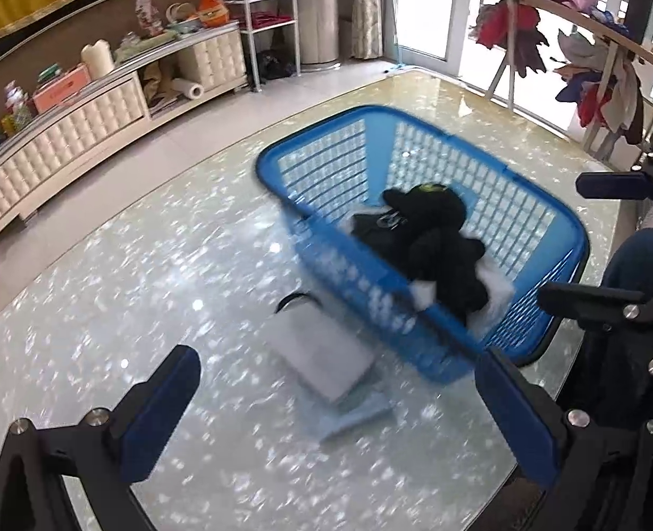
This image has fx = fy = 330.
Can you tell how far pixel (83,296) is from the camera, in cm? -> approx. 33.7 cm
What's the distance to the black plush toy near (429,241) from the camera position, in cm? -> approx. 25.0 cm
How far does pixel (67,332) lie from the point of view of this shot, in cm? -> approx. 30.6 cm
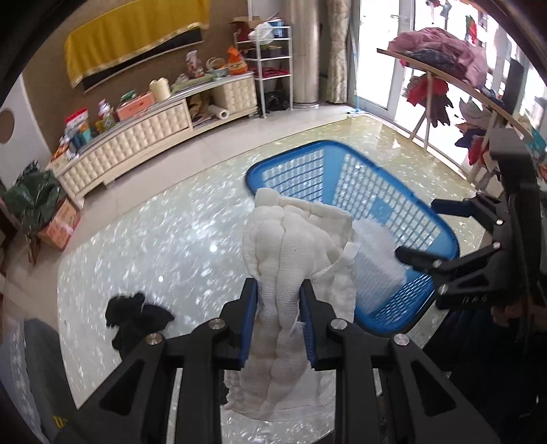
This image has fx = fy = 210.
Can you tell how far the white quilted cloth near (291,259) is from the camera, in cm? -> approx. 10.1 cm
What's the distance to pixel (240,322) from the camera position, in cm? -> approx. 7.6 cm
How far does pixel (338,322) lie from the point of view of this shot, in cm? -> approx. 7.3 cm
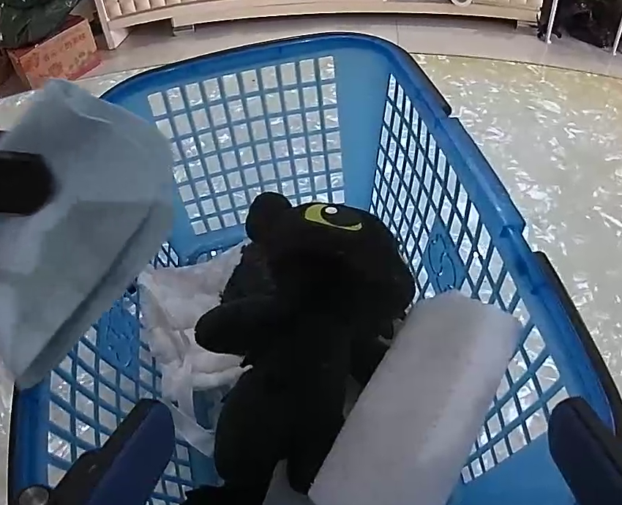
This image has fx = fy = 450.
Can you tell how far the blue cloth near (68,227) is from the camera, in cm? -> approx. 12.2 cm
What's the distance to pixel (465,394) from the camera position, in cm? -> approx. 12.2 cm
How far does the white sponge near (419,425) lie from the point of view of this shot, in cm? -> approx. 12.1 cm
